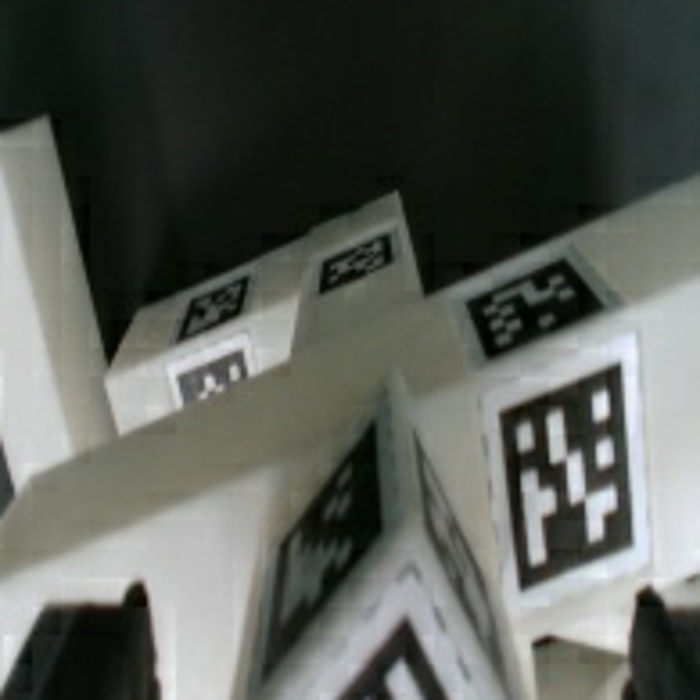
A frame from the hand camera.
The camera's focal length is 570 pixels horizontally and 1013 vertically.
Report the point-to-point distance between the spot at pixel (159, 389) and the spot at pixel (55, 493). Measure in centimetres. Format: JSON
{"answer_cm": 5.0}

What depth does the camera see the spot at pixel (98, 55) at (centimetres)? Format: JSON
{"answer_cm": 17.9}

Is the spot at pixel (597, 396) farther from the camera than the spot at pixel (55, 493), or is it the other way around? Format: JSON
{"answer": "spot at pixel (55, 493)"}

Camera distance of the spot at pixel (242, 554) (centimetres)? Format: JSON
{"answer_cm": 9.5}

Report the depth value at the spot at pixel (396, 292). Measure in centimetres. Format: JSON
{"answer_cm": 12.9}

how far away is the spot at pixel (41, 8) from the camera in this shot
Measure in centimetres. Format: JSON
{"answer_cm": 17.7}

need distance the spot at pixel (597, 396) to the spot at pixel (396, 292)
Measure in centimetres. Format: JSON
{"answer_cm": 4.9}

